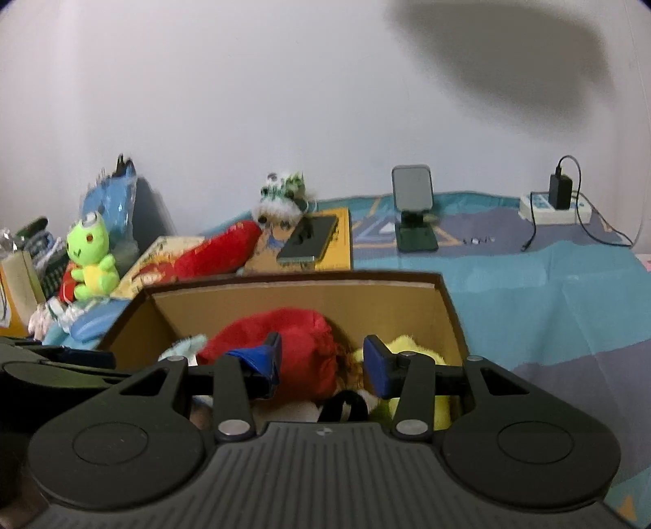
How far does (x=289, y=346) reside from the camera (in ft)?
0.718

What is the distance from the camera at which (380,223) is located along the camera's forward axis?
0.600 m

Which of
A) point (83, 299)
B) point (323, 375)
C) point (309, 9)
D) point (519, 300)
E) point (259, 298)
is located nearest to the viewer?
point (323, 375)

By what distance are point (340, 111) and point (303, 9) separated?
0.758 ft

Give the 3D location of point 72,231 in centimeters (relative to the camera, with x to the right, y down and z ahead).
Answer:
(-54.7, -7.4, 48.2)

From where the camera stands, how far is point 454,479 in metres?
0.041

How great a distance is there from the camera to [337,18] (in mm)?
430

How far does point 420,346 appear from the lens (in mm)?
289

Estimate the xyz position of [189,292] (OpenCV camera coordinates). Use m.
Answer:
(-0.146, 0.029, 0.303)

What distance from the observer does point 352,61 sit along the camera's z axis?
478 mm

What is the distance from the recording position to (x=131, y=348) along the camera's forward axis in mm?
269

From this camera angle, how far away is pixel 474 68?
442mm

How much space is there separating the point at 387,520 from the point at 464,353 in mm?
162

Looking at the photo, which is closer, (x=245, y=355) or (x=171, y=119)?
(x=245, y=355)

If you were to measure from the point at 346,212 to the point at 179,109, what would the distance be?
44.8 cm

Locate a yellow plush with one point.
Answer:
[407, 346]

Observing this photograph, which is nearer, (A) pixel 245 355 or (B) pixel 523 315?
(A) pixel 245 355

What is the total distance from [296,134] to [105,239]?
0.454 metres

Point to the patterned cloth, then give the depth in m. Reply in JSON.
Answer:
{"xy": [570, 285], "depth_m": 0.340}
